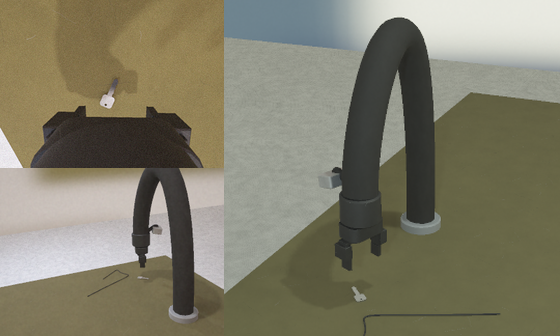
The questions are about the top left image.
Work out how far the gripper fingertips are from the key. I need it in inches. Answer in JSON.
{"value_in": 2.7}
